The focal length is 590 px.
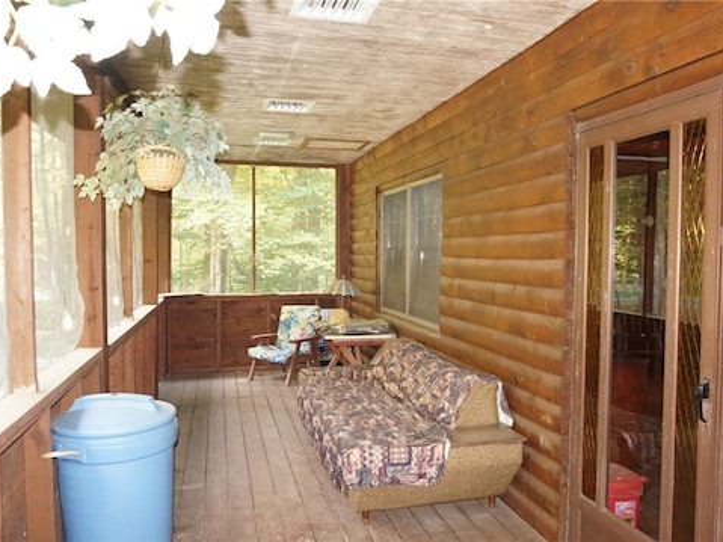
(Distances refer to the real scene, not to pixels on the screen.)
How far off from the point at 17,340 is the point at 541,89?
265 centimetres

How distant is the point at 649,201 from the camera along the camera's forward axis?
2.51 metres

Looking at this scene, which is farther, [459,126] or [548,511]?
[459,126]

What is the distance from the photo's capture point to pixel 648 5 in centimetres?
230

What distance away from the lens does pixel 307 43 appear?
10.5ft

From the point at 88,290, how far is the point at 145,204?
289cm

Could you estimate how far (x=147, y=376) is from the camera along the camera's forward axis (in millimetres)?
5070

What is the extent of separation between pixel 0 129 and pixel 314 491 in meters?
2.49

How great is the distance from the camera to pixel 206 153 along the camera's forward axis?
2843 mm

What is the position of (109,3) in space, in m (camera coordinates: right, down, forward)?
(-0.33, -0.35, 0.78)

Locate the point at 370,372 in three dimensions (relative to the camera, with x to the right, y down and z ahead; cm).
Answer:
(7, 78, 461)

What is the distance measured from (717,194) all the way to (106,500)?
2.38 metres

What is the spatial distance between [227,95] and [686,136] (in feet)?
10.2

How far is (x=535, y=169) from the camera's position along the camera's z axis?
3.13 metres

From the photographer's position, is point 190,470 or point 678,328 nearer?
point 678,328

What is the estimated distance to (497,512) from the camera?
3.31 meters

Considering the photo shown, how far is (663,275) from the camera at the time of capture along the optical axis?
7.85 feet

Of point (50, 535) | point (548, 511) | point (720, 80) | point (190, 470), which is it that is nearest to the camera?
point (720, 80)

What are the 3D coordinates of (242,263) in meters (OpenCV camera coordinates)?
(-1.74, -0.11, 8.67)

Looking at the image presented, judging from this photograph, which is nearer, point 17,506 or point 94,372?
point 17,506

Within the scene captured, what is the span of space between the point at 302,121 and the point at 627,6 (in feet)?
10.5

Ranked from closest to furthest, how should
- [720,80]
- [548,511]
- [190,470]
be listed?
1. [720,80]
2. [548,511]
3. [190,470]

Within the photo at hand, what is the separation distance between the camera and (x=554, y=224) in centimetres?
294
